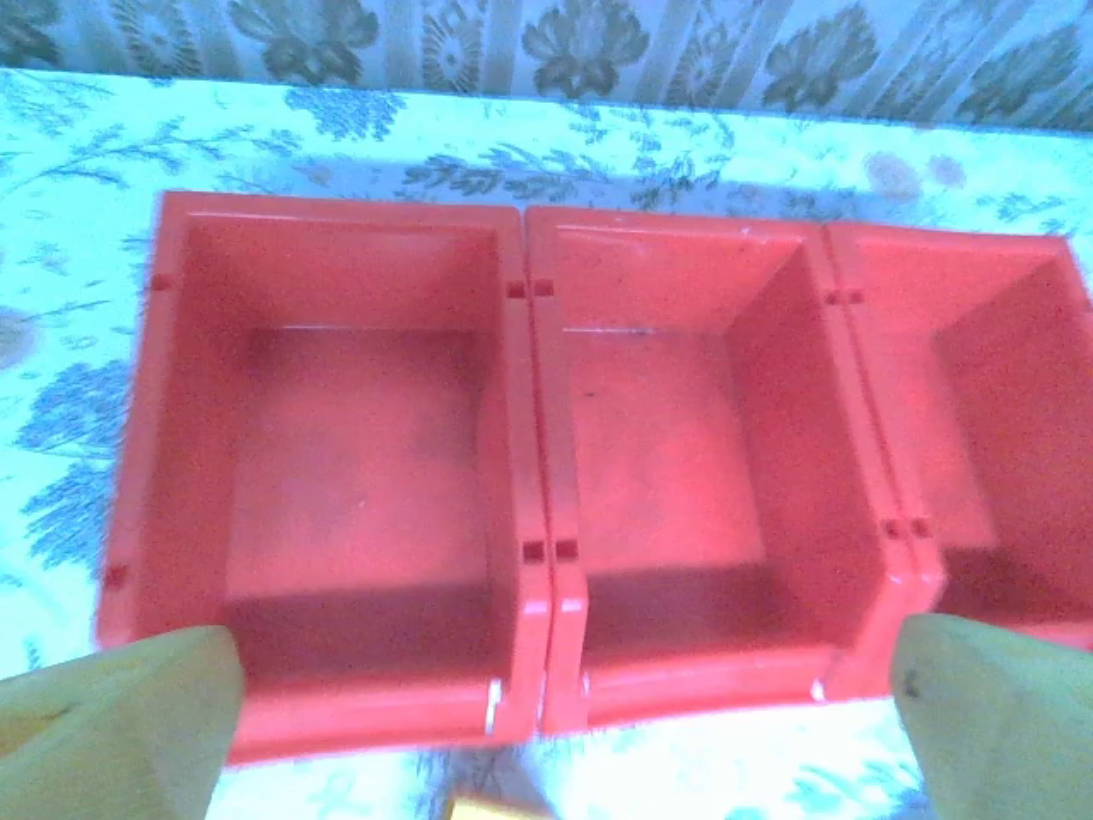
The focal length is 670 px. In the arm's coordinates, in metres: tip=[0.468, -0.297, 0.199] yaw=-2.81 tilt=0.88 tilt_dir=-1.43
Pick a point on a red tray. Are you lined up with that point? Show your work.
Red tray: at (332, 494)
Spot straight below the gripper: (475, 678)
Offset right in the picture ≈ -0.055 m
Offset up in the picture ≈ 0.070 m
Picture right, in the arm's axes = (cos(yaw), sin(yaw)) = (cos(-2.81), sin(-2.81)) = (-0.946, -0.326)
Picture up, in the arm's axes = (-sin(yaw), cos(yaw)) = (0.326, -0.946)
Move = offset right × picture right + offset up × picture up = -0.055 × (-0.946, -0.326) + 0.070 × (0.326, -0.946) = (0.075, -0.048) m
New position = tip + move = (0.468, -0.297) + (0.075, -0.048) = (0.543, -0.345) m
Length of the move = √(0.075² + (-0.048)²) = 0.089 m
Lined up (within 0.02 m)? 0.089 ≥ 0.02, so no
